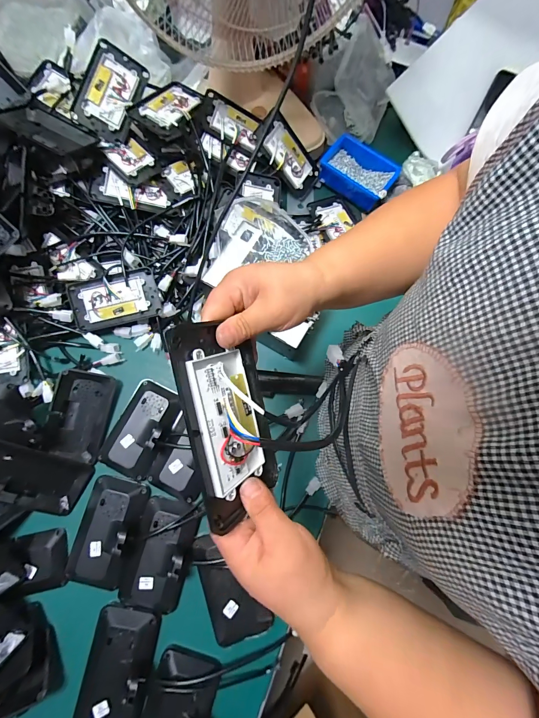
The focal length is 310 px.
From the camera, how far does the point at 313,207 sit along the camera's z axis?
2.194ft

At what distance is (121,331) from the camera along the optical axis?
1.912 feet

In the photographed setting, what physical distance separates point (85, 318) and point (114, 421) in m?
0.20

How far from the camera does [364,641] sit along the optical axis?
8.93 inches

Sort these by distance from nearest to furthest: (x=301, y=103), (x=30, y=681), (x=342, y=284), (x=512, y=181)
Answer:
(x=512, y=181), (x=342, y=284), (x=30, y=681), (x=301, y=103)

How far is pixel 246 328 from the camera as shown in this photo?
0.26m

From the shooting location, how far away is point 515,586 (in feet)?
0.54

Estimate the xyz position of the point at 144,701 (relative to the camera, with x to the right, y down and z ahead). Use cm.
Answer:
(-19.0, 52.1, 46.8)

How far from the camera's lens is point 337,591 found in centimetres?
24.0

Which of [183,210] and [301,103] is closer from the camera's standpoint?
[183,210]

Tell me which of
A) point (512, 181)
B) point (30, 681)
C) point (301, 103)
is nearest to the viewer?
point (512, 181)

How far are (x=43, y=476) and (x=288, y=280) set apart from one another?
52.7 cm

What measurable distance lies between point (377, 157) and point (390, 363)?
620mm

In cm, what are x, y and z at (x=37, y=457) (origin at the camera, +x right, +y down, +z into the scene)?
(-37.6, 15.9, 49.8)

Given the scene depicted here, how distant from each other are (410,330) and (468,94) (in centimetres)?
75.9

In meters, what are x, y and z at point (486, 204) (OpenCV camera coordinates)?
(0.144, -0.102, 0.204)

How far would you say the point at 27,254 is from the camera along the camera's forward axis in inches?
21.98

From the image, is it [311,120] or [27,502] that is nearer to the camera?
[27,502]

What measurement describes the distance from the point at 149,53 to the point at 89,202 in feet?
1.04

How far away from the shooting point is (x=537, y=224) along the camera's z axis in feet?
0.57

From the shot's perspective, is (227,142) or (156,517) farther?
(227,142)

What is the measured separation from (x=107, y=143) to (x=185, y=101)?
0.17m

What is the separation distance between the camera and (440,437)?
0.21m
